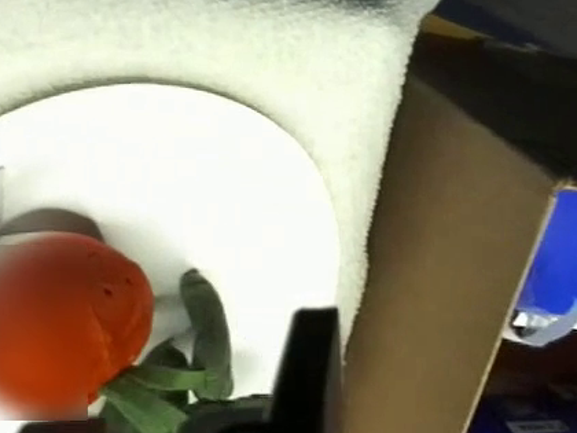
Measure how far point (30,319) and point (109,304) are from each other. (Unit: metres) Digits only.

0.030

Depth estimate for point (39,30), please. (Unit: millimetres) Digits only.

411

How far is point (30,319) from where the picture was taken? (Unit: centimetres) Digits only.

39.6

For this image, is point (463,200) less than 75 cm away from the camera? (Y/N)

Y

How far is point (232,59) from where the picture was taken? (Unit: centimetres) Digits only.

44.9

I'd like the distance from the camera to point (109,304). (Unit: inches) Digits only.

16.2

